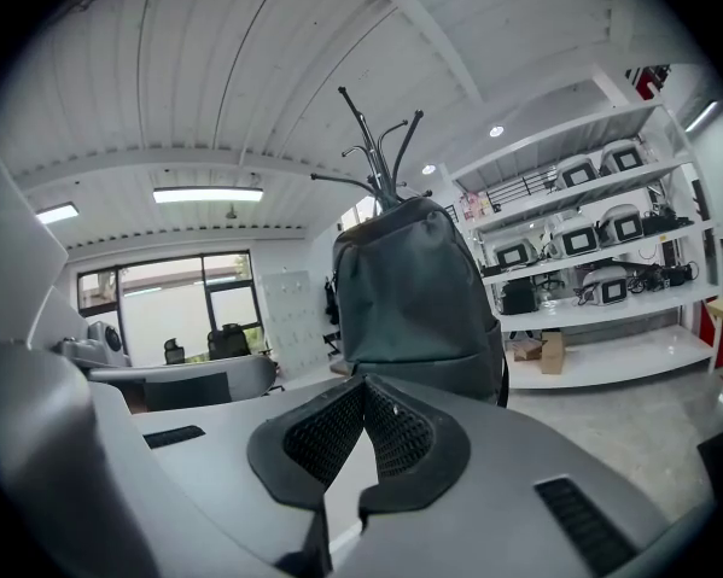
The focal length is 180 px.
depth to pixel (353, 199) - 9 feet
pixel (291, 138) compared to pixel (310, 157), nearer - pixel (291, 138)
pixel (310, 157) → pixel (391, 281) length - 7 feet
